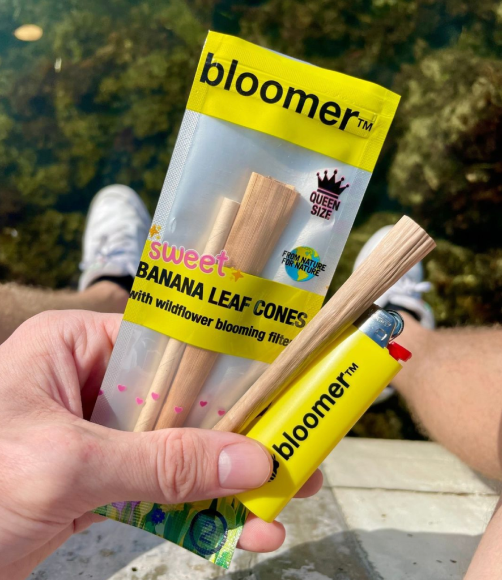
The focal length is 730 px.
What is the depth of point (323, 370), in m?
0.235
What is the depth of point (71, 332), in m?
0.278
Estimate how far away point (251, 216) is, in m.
0.233
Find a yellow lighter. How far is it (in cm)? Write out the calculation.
Position in the image: (324, 406)
Edge pixels: (247, 507), (394, 312)
Size in the image = √((394 - 247)² + (507 - 312)²) = 244 px
Real size ≈ 7.9 cm
Depth = focal length · real size / size in the image = 730 · 7.9 / 244 = 23.6 cm
